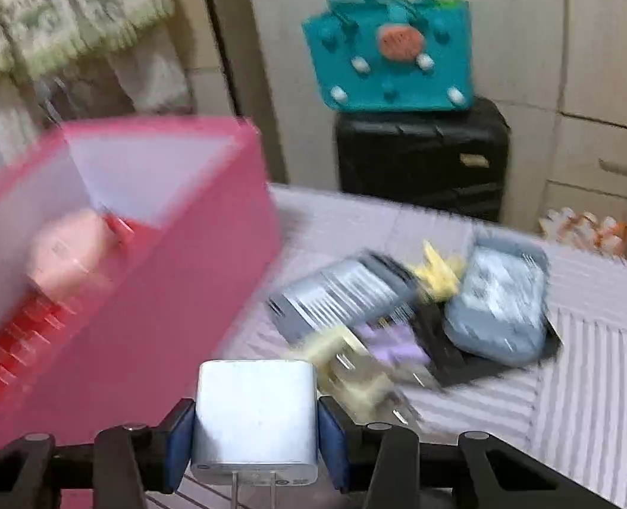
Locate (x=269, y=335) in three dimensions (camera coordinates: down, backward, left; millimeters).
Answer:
(53, -288, 29)

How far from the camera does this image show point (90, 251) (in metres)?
0.315

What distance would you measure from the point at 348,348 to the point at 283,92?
959 mm

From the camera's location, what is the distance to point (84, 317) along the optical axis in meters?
0.165

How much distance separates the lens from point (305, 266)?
336 millimetres

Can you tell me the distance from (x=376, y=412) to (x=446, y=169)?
70.5 centimetres

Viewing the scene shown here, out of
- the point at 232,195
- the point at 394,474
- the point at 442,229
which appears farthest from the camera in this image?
the point at 442,229

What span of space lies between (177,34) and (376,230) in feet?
3.620

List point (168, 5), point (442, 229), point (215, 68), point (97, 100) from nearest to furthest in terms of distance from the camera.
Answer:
point (442, 229) < point (168, 5) < point (215, 68) < point (97, 100)

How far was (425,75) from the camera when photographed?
78.5 centimetres

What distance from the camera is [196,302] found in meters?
0.245

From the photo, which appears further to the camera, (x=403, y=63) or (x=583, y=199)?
(x=583, y=199)

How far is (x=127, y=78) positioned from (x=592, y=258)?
4.062 feet

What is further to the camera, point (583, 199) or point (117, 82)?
point (117, 82)

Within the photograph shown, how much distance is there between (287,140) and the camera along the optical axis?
1.163m

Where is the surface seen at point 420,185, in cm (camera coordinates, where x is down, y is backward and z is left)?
(-14.3, -88.2, -21.9)

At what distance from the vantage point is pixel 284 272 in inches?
13.14

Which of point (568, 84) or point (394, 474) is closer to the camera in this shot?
point (394, 474)

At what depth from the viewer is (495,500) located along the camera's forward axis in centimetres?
6.0

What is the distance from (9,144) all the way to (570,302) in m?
1.117

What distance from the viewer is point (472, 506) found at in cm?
6.3

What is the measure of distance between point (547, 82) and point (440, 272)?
826 millimetres

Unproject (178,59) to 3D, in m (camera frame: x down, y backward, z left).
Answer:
(-0.605, -1.210, 0.386)
